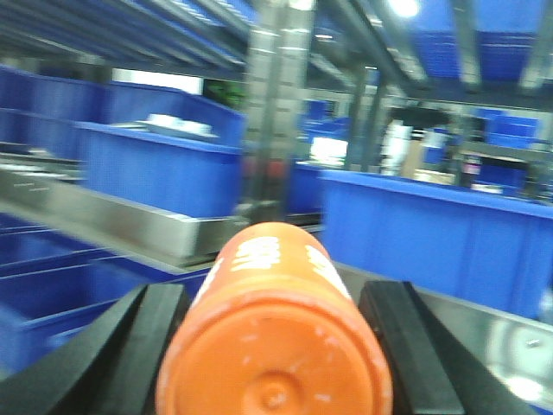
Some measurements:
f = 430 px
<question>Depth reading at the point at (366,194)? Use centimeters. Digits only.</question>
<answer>68.3</answer>
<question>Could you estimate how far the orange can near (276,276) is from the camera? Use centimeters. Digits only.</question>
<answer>9.2</answer>
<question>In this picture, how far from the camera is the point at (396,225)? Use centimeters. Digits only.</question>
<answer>65.8</answer>
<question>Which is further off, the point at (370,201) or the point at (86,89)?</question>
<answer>point at (86,89)</answer>
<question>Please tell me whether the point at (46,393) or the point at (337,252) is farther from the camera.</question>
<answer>point at (337,252)</answer>
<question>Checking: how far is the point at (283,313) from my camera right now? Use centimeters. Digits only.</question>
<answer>8.1</answer>
